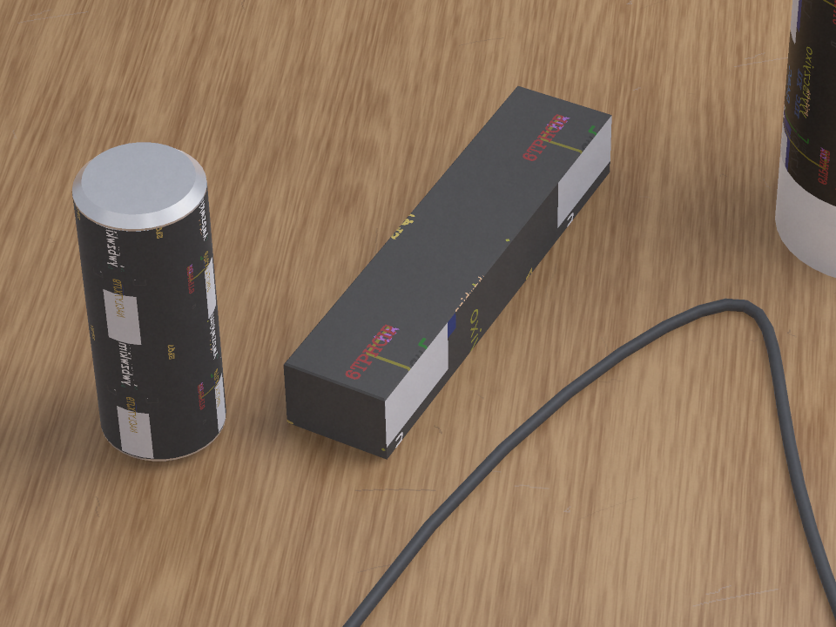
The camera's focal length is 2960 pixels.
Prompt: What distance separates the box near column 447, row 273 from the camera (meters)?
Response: about 1.27 m

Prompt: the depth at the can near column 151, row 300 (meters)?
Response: about 1.17 m

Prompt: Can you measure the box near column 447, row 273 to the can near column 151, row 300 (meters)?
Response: about 0.15 m

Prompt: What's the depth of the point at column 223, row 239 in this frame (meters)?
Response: about 1.34 m

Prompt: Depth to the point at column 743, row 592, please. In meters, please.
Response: about 1.17 m

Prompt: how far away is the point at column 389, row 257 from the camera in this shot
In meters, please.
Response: about 1.28 m

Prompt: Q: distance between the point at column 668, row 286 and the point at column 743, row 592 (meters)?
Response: about 0.19 m

